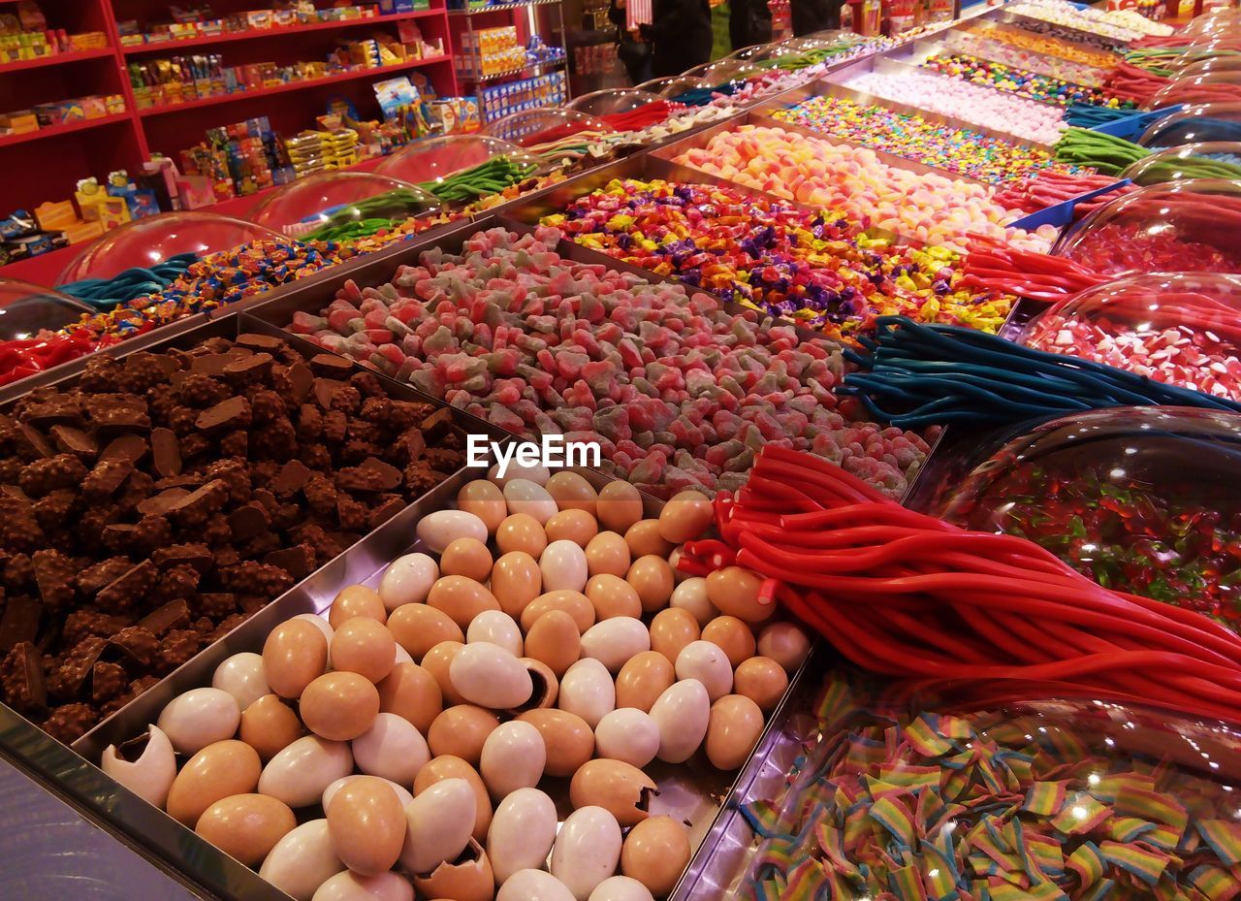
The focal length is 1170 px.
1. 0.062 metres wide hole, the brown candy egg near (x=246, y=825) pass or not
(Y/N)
Y
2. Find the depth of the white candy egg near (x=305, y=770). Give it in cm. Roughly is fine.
Somewhere near 60 centimetres.
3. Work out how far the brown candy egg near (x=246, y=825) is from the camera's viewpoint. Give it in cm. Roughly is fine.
Estimated at 58 centimetres.
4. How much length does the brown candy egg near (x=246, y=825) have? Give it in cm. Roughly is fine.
That's around 5 centimetres.
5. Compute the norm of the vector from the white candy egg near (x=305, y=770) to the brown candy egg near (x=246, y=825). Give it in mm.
Around 39 millimetres.
